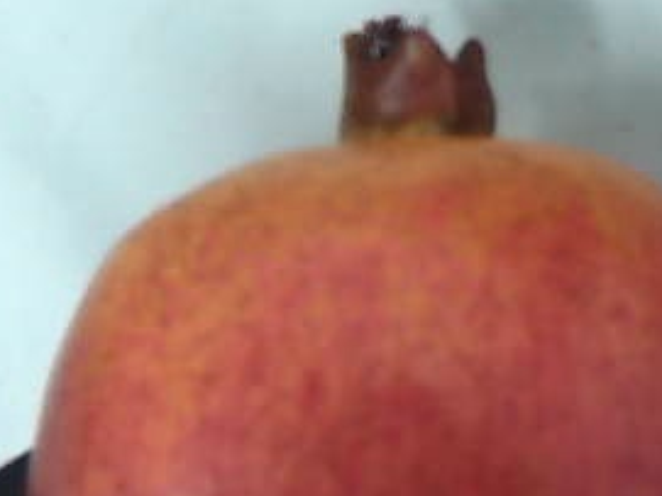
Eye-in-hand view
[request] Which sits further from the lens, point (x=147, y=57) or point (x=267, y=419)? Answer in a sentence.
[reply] That's point (x=147, y=57).
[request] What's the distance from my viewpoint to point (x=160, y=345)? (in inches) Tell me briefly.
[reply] Approximately 3.3 inches.
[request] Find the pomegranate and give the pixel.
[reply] (x=426, y=455)
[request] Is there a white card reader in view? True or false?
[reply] false
